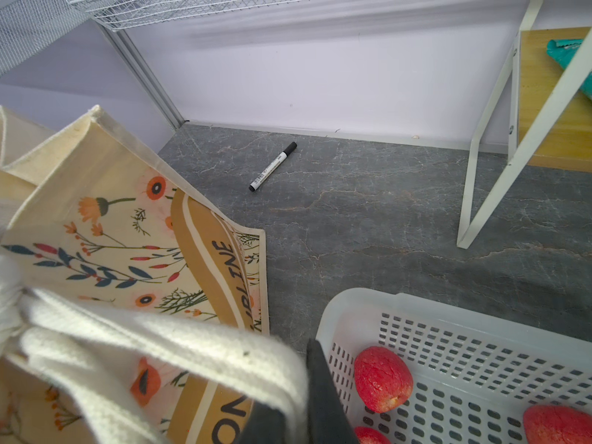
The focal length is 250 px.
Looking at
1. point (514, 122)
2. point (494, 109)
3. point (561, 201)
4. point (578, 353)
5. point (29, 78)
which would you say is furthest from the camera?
point (29, 78)

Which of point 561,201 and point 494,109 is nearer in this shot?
point 561,201

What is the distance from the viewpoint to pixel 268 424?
62mm

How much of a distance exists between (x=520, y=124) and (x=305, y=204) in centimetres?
29.8

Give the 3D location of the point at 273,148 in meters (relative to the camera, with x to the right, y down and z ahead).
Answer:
(-0.050, -0.154, 0.552)

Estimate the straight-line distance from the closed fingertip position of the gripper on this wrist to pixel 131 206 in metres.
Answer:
0.184

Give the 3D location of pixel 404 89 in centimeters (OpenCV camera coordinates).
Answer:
(18.8, -21.4, 42.2)

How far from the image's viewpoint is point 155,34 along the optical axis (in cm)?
54.7

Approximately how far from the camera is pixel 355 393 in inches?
10.79

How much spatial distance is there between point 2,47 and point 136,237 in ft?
1.249

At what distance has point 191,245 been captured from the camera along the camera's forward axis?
0.245 m

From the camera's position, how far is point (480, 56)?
1.132 feet

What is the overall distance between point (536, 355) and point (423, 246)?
6.91 inches

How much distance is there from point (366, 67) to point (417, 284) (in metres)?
0.341

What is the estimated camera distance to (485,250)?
331mm

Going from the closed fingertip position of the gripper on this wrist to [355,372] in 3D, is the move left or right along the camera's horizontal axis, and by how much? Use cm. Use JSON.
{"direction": "right", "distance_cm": 6.2}

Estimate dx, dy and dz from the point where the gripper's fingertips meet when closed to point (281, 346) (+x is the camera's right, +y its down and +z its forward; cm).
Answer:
(-0.3, -1.3, -2.0)

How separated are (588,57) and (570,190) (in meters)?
0.293

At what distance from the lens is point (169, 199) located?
0.234 metres

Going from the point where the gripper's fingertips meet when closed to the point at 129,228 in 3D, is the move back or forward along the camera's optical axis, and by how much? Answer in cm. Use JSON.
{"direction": "forward", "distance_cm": 11.0}

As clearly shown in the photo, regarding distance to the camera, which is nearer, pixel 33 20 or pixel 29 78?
pixel 33 20

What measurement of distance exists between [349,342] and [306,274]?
13.2 cm

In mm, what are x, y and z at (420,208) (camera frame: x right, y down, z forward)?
(193, -20, 386)

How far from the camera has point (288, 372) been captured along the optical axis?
0.232 ft

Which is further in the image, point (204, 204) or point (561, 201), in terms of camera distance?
point (561, 201)

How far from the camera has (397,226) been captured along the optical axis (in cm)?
38.0

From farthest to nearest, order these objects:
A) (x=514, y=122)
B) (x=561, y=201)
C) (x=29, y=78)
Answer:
(x=29, y=78), (x=561, y=201), (x=514, y=122)
